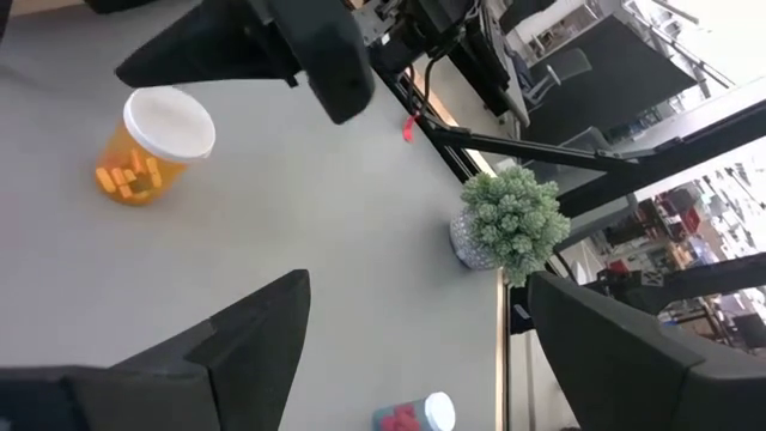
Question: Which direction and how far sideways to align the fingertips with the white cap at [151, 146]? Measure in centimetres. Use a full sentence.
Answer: The TCP must translate sideways to align with the white cap at [151, 146], by 12.6 centimetres to the left.

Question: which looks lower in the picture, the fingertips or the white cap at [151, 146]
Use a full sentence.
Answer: The fingertips are lower in the picture.

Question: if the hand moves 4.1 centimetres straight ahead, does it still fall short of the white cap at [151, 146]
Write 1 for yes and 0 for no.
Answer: 1

